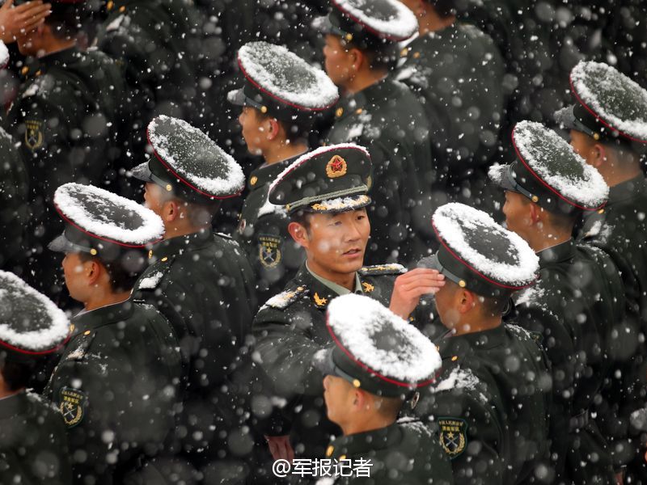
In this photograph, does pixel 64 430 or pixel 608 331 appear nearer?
pixel 64 430

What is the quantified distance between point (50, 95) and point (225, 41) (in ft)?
7.93

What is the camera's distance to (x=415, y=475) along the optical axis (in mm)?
6894

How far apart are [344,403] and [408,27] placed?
208 inches

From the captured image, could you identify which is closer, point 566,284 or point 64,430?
point 64,430

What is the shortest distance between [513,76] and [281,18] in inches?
83.9

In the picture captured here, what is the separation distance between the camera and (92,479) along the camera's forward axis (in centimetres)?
863

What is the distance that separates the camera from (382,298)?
9023 millimetres

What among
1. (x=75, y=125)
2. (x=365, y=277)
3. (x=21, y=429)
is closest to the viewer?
(x=21, y=429)

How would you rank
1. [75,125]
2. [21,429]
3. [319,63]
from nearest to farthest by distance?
[21,429]
[75,125]
[319,63]

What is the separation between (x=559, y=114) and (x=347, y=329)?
15.7 ft

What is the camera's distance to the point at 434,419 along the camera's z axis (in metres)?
7.92

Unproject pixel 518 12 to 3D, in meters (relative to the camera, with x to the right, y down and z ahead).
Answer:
(1.29, -1.52, 13.56)

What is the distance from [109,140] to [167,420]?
3753mm

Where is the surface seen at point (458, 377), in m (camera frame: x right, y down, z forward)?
(0.53, 0.53, 8.13)

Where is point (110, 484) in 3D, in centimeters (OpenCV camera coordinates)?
(-92, 105, 887)

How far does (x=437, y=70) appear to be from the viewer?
40.5 feet

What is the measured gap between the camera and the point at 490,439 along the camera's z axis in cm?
800

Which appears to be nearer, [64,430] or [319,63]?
[64,430]

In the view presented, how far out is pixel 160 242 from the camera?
10344 millimetres

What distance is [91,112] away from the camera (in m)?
12.3

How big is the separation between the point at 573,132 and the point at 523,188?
129 cm

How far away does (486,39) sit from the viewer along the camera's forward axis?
500 inches
